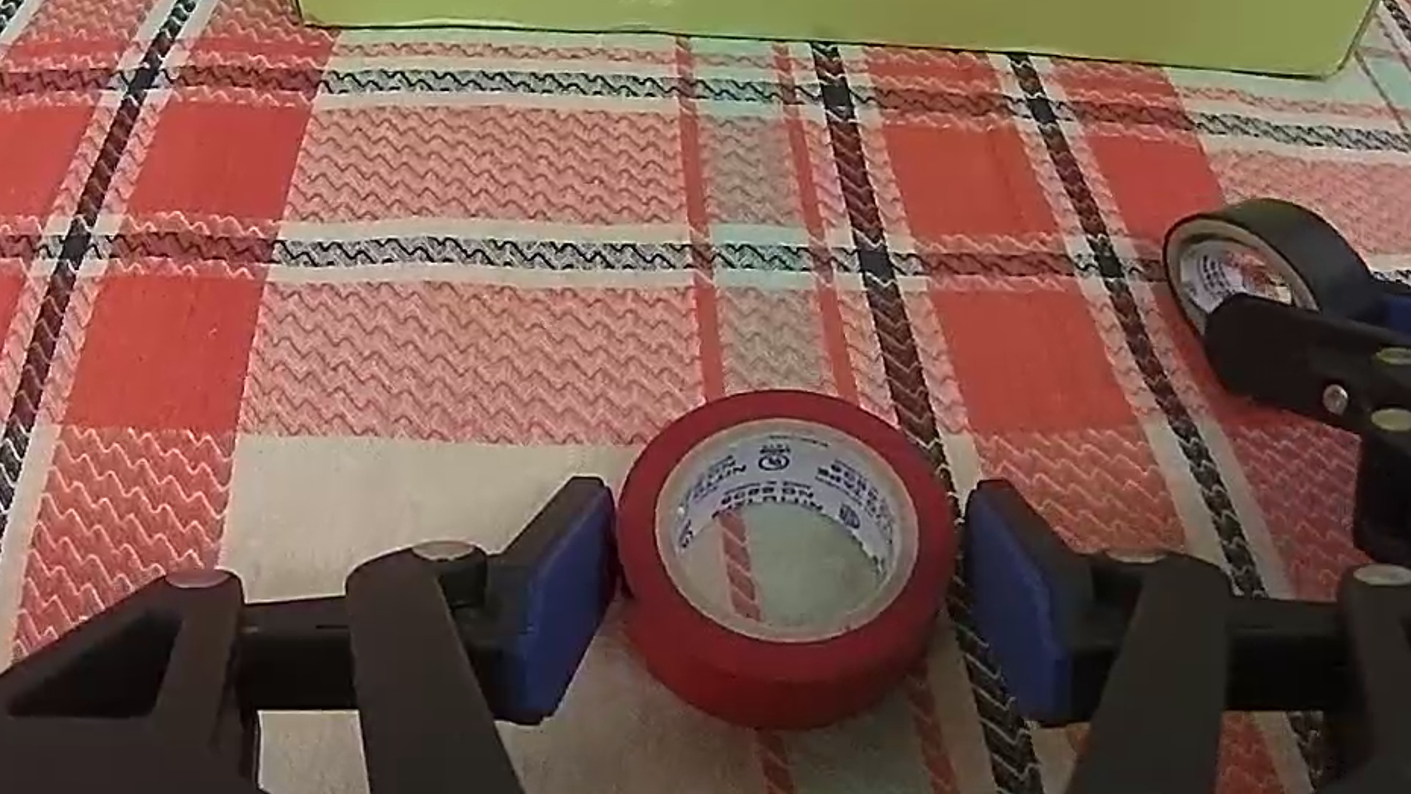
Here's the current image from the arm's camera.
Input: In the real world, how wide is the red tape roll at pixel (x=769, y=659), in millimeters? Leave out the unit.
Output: 43
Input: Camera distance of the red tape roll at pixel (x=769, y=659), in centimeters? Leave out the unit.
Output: 13.2
